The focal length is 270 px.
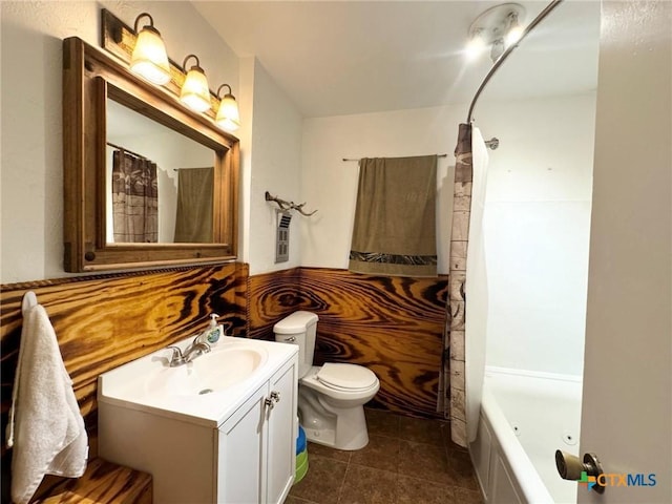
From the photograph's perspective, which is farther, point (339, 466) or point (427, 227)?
point (427, 227)

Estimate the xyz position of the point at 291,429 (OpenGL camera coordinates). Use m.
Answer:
(-0.22, -0.87, -1.32)

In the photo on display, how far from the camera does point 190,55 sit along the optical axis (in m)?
1.18

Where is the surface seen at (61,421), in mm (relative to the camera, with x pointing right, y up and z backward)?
(-734, -453, -717)

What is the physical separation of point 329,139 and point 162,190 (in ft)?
4.70

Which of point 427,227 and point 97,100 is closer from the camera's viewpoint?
point 97,100

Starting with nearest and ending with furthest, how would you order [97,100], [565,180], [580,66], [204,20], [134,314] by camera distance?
[97,100] → [134,314] → [204,20] → [580,66] → [565,180]

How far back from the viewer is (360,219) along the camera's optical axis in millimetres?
2115

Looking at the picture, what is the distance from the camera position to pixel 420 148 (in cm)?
204

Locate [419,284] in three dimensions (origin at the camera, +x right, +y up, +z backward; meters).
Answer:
(0.63, -0.24, -2.02)

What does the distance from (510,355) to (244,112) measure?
240cm

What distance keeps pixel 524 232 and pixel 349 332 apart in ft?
4.84

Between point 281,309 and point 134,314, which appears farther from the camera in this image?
point 281,309

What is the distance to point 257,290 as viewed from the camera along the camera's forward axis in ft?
5.54

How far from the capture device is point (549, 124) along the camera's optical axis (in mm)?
1832

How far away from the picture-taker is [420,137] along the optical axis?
2.04 m

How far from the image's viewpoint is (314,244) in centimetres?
226

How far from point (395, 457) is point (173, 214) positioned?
1.86 m

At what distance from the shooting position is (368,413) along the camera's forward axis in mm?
2094

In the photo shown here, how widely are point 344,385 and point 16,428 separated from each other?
1.37 m

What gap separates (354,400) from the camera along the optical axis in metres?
1.65

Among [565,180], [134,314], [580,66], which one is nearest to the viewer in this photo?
[134,314]

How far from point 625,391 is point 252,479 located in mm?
1149
